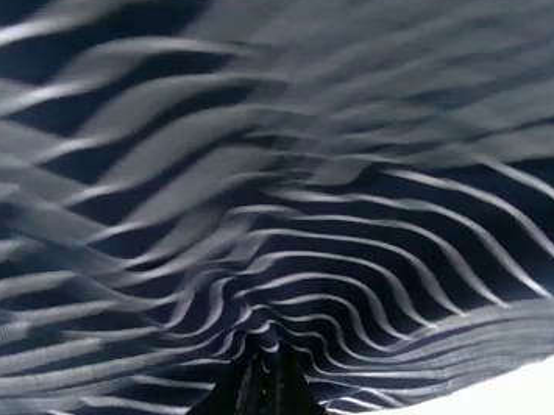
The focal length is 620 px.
Question: How distant is the striped fabric at (266, 184) from the gripper fingertips, in centimetres?
Answer: 6.4 centimetres

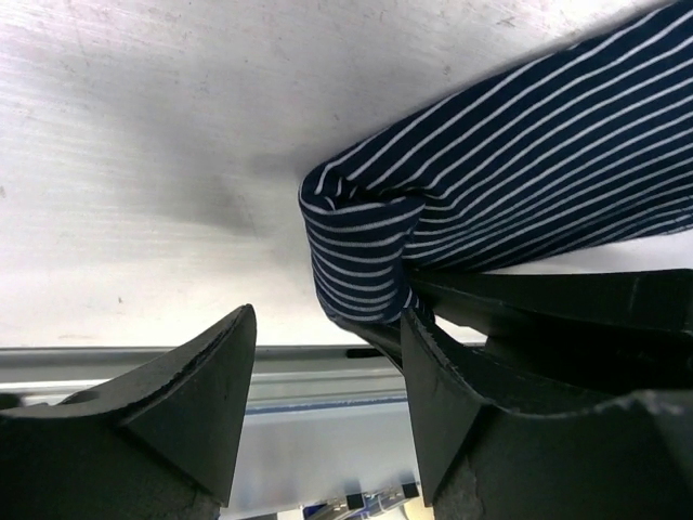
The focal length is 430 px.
Question: How distant is the underwear at (357, 244) from the gripper fingertips, in centimetres?
Answer: 2.6 centimetres

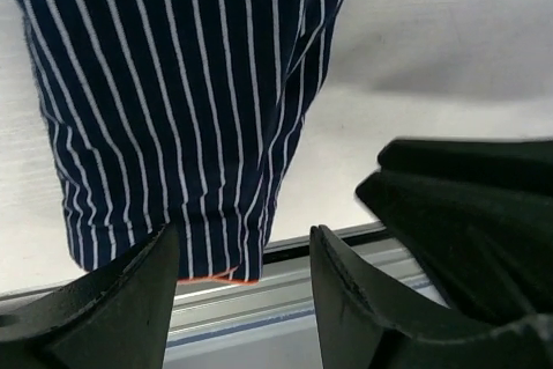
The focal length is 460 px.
Question: How distant is the underwear at (194, 71) from the gripper fingertips, in centimetres?
Answer: 5.4 centimetres

